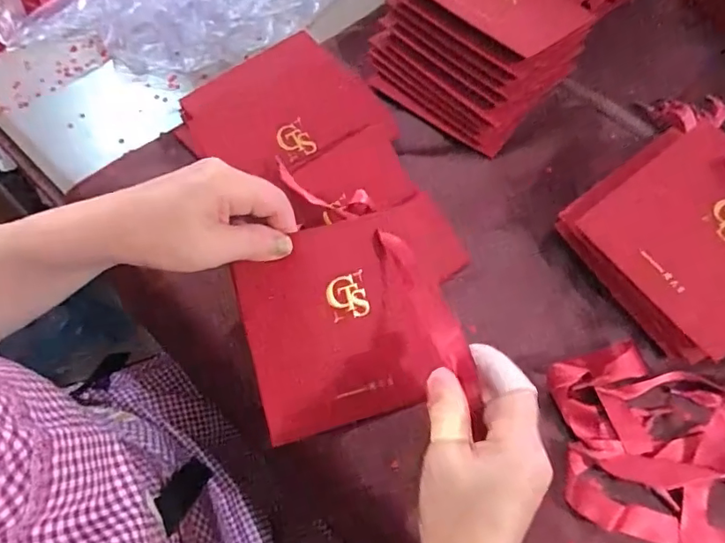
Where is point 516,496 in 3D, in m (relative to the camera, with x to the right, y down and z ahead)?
(0.078, 0.114, 0.269)

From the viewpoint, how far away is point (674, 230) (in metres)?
0.408

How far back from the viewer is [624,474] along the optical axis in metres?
0.367

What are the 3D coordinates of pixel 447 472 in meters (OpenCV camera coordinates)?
(0.045, 0.107, 0.282)

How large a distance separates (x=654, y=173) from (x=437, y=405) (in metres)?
0.267

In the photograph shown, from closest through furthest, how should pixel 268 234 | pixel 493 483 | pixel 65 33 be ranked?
pixel 493 483 → pixel 268 234 → pixel 65 33

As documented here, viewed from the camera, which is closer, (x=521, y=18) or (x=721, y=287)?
(x=721, y=287)

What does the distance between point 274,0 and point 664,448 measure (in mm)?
527

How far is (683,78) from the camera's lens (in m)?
0.598

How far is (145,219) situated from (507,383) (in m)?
0.223

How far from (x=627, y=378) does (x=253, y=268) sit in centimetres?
27.6

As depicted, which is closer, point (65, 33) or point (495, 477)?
point (495, 477)

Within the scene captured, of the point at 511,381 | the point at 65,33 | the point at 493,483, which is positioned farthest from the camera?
the point at 65,33

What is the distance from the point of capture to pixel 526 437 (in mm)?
279

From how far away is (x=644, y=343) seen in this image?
0.420 meters

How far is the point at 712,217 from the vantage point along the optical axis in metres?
0.407

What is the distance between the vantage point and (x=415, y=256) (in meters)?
0.366

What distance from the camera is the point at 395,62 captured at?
500 mm

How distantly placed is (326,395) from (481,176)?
0.239 m

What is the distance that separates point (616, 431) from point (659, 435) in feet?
0.110

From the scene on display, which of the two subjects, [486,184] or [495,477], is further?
[486,184]

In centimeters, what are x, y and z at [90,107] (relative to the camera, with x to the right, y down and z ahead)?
(-24.7, -14.9, 48.2)

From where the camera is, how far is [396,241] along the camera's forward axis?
0.356m
